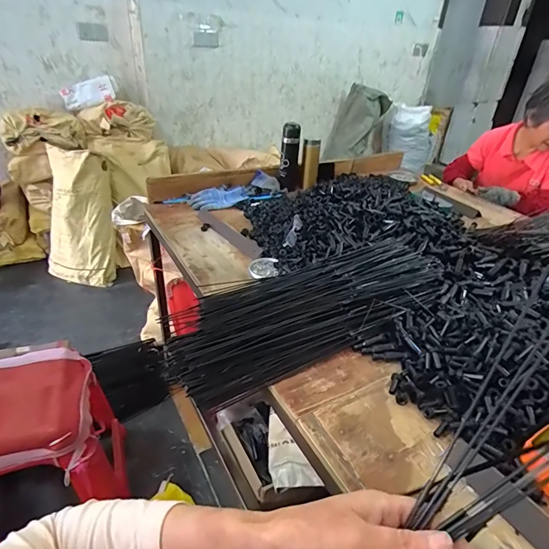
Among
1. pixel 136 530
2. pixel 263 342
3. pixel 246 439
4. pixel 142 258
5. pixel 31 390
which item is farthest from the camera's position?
pixel 142 258

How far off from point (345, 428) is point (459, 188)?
49.09 inches

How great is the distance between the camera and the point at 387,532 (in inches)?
9.86

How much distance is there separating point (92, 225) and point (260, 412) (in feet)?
4.30

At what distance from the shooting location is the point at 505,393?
1.869 feet

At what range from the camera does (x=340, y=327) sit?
2.300ft

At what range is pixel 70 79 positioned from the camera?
2129 millimetres

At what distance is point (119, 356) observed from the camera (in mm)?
1503

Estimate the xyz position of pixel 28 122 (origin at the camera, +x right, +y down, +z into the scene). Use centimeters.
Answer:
(-114.0, -70.5, 174.6)

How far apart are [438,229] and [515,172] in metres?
0.70

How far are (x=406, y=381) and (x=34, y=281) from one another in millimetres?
1976

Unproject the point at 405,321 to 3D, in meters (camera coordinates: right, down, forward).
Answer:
(0.249, 0.089, 0.718)

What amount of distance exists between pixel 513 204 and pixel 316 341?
3.778ft

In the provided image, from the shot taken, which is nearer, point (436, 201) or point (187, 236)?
point (187, 236)

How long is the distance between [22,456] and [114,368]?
2.166 feet

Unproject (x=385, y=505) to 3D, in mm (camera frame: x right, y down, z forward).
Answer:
(81, 169, 275)

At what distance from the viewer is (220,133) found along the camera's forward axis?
8.834 feet

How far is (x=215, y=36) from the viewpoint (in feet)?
7.83

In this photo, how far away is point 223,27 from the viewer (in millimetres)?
2309

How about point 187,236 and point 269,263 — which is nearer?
point 269,263

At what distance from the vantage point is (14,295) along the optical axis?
1852 millimetres

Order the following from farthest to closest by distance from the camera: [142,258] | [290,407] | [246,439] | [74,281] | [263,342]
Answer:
[74,281], [142,258], [246,439], [263,342], [290,407]

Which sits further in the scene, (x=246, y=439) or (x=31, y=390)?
(x=246, y=439)
